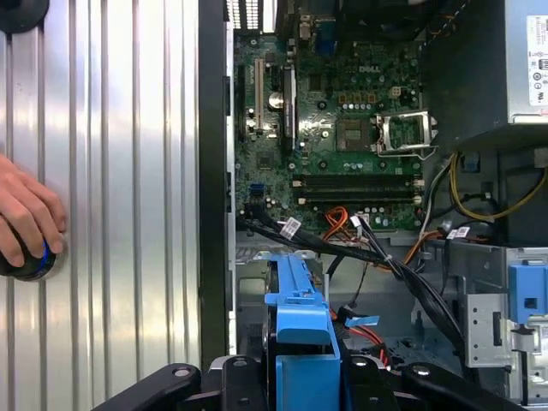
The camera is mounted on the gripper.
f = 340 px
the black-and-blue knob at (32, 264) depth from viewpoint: 38.7 centimeters
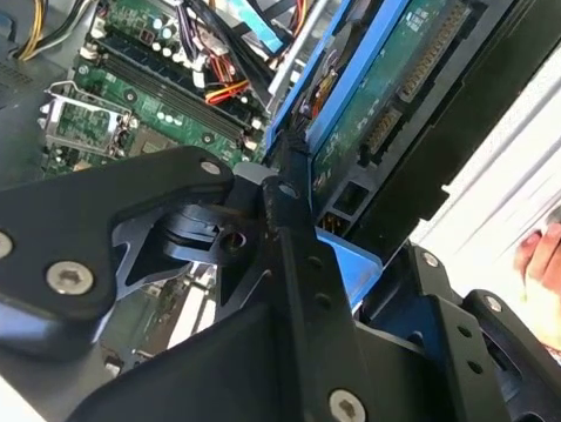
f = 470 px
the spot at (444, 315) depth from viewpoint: 9.4 centimeters
